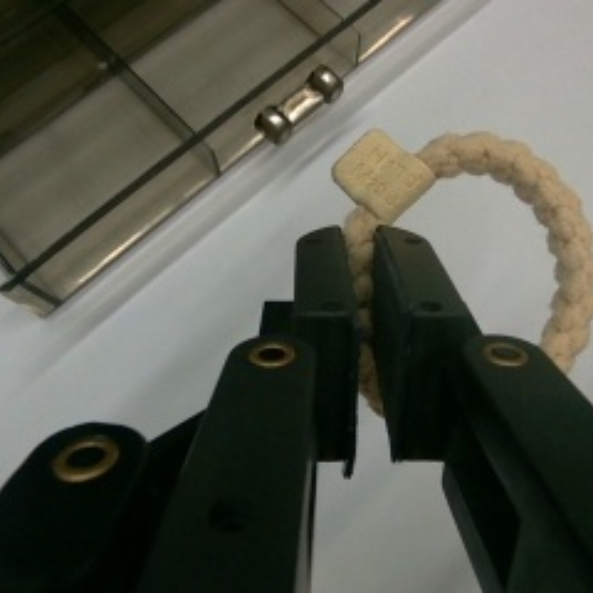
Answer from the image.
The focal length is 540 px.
Where along the depth axis is the square cream tag at pixel column 384, row 176, counting from the camera?
[1] 20 mm [2] 34 mm [3] 98 mm [4] 57 mm
3
I'm about to grab the square cream tag at pixel column 384, row 176. How wide is it?
15 mm.
